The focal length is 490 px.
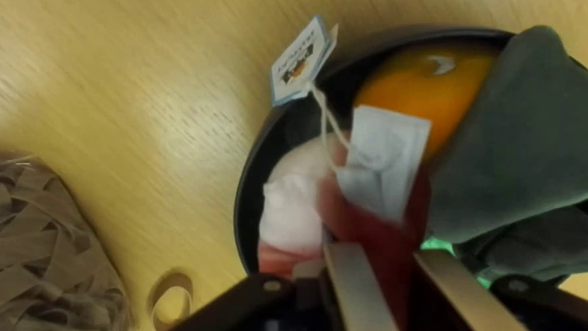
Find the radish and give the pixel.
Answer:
(291, 207)

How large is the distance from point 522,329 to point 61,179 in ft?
0.83

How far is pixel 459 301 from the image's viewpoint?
101mm

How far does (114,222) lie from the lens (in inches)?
11.48

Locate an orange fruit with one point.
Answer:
(434, 85)

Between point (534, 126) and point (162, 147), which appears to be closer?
point (534, 126)

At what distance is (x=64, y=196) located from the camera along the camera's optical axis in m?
0.27

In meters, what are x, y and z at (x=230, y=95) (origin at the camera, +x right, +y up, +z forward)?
(-0.033, 0.036, 0.253)

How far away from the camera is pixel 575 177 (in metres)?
0.15

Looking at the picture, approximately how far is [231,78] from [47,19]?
3.51 inches

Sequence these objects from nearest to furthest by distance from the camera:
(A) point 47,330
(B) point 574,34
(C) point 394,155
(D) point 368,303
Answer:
1. (D) point 368,303
2. (C) point 394,155
3. (A) point 47,330
4. (B) point 574,34

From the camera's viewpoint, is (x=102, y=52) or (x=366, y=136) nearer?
(x=366, y=136)

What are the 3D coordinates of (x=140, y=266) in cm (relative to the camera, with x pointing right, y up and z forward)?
(-10.0, -6.6, 31.1)

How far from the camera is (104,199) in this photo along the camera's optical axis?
282 millimetres

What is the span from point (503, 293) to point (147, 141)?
8.01 inches

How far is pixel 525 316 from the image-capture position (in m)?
0.11

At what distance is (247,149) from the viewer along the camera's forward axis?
0.27m

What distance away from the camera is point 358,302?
0.10m

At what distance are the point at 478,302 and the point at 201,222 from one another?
8.54 inches
